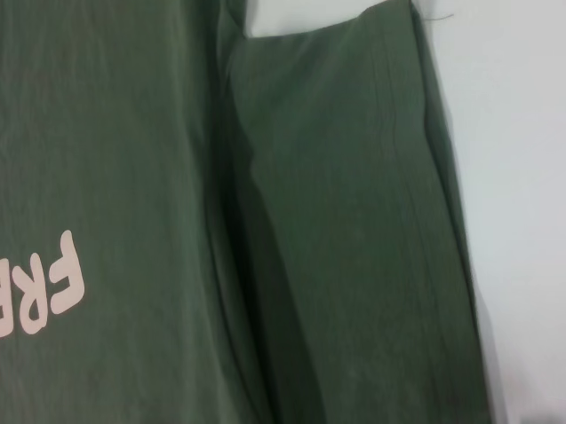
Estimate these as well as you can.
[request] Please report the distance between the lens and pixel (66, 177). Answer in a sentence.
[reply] Pixel (66, 177) lies at roughly 34.3 centimetres from the camera.
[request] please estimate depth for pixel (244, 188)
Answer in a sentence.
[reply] Pixel (244, 188) lies at roughly 25.8 centimetres from the camera.
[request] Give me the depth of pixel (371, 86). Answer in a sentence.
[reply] From the lens, pixel (371, 86) is about 22.3 centimetres away.
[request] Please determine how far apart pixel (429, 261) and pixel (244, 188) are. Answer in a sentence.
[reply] The actual distance between pixel (429, 261) and pixel (244, 188) is close to 9.6 centimetres.
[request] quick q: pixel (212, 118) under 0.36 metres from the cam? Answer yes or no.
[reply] Yes.
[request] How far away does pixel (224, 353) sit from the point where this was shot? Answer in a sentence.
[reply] In camera coordinates, pixel (224, 353) has a depth of 23.3 centimetres.
